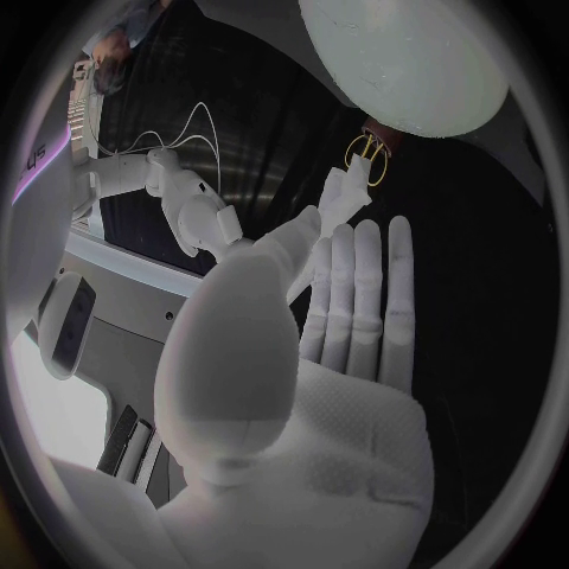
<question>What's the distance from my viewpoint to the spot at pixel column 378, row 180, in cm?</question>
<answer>31.3 centimetres.</answer>
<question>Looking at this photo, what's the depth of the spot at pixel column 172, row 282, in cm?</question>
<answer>129.8 centimetres.</answer>
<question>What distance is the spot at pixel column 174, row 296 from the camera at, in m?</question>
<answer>1.250 metres.</answer>
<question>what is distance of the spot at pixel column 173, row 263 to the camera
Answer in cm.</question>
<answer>134.0 centimetres.</answer>
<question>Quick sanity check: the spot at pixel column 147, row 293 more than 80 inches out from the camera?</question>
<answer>No.</answer>
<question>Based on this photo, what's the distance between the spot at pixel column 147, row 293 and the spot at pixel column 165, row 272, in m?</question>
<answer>0.254 metres.</answer>
